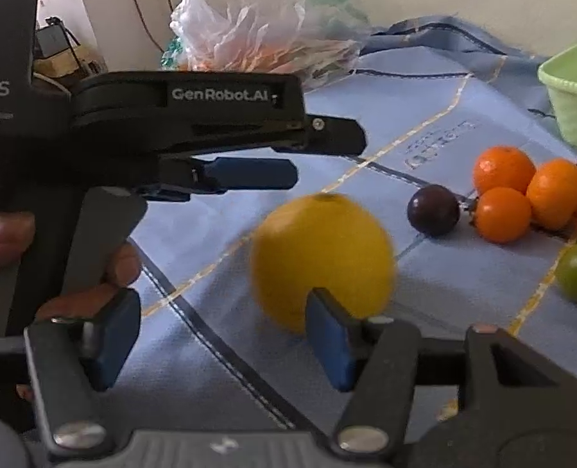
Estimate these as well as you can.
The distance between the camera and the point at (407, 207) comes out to 26.5 centimeters.
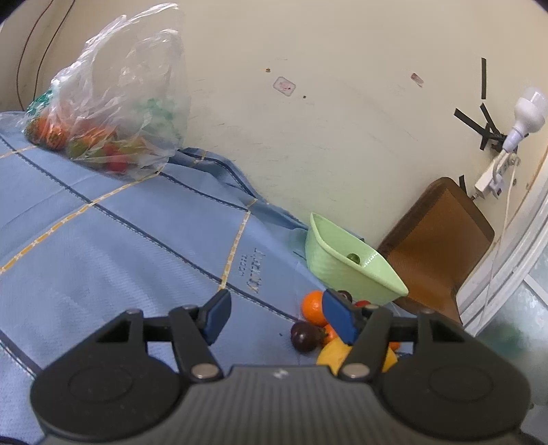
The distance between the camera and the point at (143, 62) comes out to 23.3 centimeters.
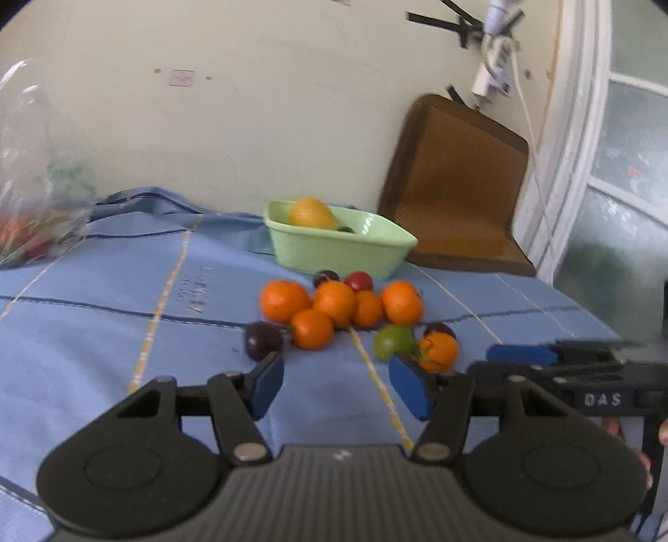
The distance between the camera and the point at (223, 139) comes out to 38.9 centimeters.
